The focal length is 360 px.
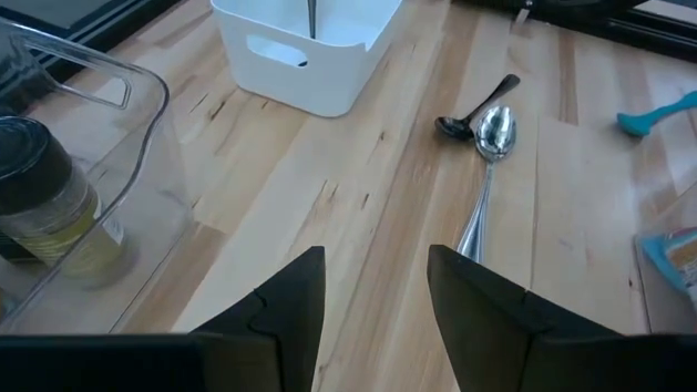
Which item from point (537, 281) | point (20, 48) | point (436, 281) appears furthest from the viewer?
point (537, 281)

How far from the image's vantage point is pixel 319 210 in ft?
0.941

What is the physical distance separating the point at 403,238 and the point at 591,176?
0.205 metres

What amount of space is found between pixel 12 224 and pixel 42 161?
35 mm

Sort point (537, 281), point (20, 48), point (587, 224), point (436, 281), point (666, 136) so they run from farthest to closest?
point (666, 136) > point (587, 224) > point (537, 281) > point (20, 48) > point (436, 281)

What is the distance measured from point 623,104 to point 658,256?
218 millimetres

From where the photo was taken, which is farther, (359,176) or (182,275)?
(359,176)

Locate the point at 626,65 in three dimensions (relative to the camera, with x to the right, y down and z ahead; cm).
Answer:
(36.6, -17.1, 46.8)

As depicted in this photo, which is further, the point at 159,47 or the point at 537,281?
the point at 159,47

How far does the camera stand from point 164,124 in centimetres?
18.9

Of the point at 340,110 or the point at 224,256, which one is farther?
the point at 340,110

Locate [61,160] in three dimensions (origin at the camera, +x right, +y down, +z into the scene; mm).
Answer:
(-138, -17, 172)

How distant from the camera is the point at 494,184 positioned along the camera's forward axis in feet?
1.055

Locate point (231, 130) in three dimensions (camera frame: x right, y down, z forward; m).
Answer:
(-0.107, -0.060, 0.329)

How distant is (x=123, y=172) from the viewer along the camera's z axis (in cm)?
28.9

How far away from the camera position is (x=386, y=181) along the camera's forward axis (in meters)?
0.312

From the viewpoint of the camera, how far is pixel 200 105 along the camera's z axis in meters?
0.343

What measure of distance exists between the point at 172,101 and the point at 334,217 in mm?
199

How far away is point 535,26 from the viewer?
50.7 cm

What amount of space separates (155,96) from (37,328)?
0.158 m

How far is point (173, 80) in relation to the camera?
360 millimetres

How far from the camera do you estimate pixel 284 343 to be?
60 mm

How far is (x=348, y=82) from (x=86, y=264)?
0.774ft
